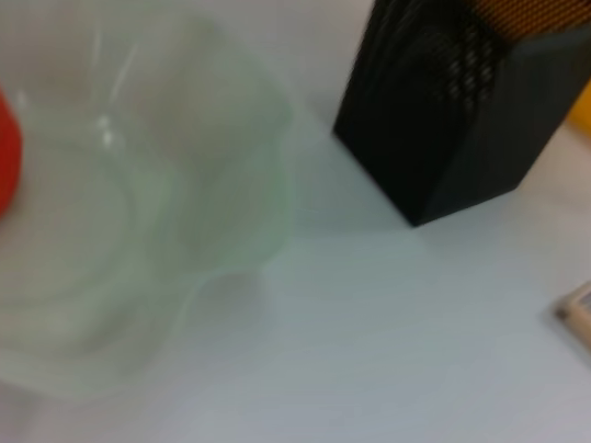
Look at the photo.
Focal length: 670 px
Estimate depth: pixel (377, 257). ~33.1cm
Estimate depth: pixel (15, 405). ~24.9cm
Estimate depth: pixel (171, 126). ~34.3cm
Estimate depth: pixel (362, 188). ~36.0cm
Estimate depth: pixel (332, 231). ~33.6cm
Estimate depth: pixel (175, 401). ~26.2cm
